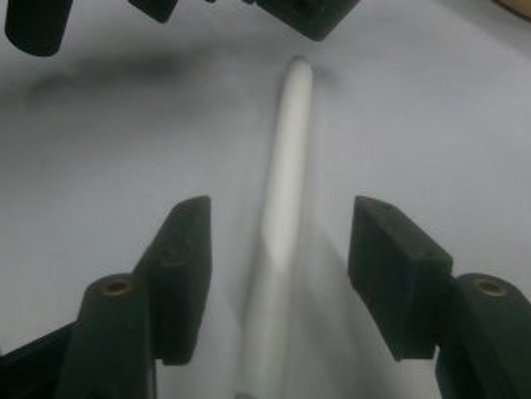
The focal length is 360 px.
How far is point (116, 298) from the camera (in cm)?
6.2
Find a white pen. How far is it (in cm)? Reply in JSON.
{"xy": [281, 200], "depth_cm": 12.2}
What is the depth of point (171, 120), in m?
0.164
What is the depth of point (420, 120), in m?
0.150
